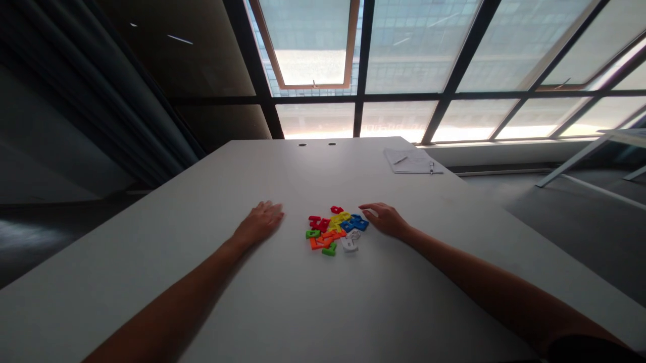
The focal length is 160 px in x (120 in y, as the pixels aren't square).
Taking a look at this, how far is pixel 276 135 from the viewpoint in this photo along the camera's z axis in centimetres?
170.5

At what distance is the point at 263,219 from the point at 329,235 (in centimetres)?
18.9

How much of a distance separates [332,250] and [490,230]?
1.438 ft

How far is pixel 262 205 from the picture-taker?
0.511m

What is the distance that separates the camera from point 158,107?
135.5cm

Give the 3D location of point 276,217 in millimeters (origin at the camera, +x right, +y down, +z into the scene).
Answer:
(-133, 137, 465)

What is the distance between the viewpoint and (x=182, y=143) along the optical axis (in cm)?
157.9

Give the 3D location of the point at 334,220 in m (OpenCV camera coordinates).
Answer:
(0.035, 0.149, 0.455)

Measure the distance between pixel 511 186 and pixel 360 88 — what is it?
2.130 m

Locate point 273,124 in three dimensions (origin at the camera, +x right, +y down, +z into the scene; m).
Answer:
(-0.469, -0.738, 1.576)

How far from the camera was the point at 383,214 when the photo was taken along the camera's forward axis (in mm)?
395

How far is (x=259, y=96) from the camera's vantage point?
4.558 feet

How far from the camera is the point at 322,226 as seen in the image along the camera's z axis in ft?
1.443

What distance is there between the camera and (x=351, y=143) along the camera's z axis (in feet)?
3.382

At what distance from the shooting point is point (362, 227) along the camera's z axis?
0.425 metres
